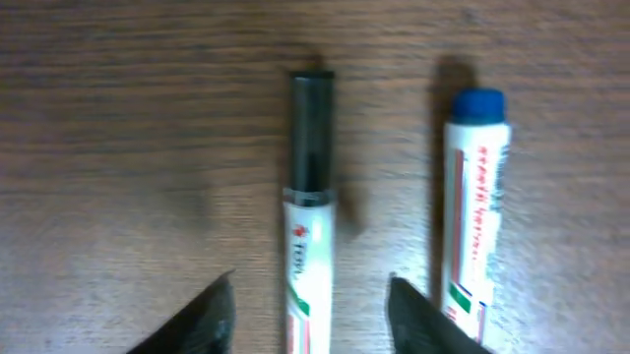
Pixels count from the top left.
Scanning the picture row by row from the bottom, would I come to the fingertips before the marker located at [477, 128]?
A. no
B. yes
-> B. yes
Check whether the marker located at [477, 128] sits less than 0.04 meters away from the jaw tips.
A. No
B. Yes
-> A. No
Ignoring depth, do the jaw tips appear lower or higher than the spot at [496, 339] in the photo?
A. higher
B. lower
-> A. higher
